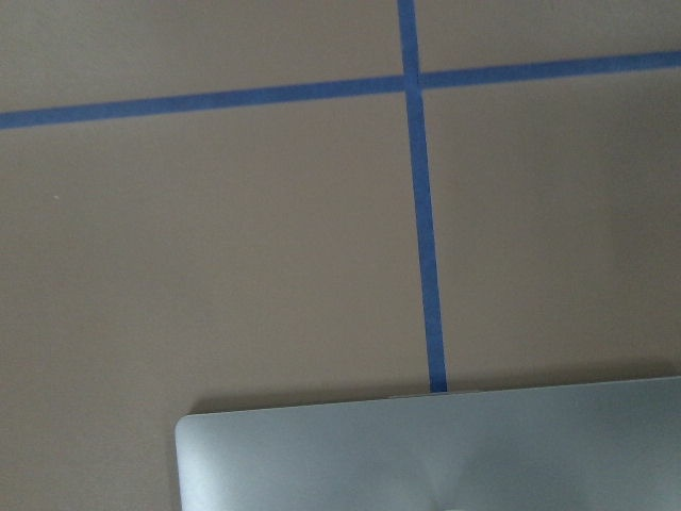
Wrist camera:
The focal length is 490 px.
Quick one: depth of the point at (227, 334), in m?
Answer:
0.298 metres
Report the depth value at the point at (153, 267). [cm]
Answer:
30.0 centimetres
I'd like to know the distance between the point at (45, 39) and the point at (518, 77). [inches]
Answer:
11.4 inches
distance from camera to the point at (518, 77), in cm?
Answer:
29.4 centimetres
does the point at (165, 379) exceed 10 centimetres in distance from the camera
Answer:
yes
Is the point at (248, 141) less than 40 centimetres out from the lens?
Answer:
yes
